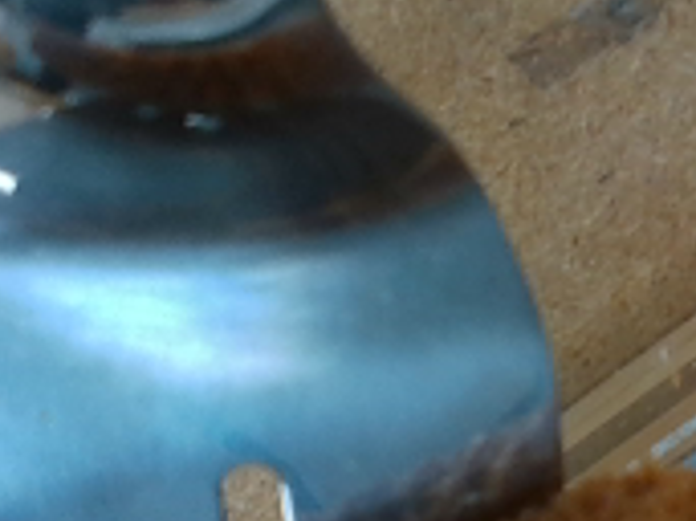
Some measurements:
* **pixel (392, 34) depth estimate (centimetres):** 25.8
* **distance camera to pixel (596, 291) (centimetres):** 28.7
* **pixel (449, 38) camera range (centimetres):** 25.9
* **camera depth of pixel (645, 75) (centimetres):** 26.6
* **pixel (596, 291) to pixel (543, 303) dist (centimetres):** 1.3
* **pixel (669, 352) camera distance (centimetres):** 28.8
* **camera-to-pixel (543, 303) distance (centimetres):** 28.8
